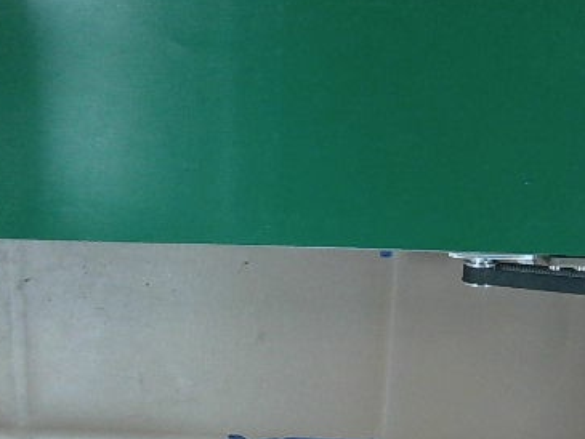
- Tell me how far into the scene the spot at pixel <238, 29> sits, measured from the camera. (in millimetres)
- 393 millimetres.
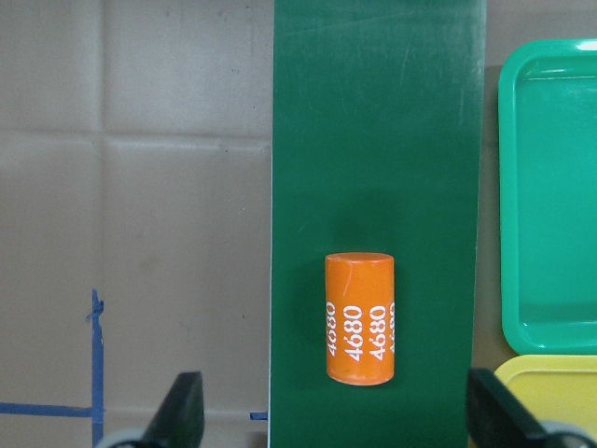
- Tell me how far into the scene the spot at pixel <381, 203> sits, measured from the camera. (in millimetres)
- 307 millimetres.
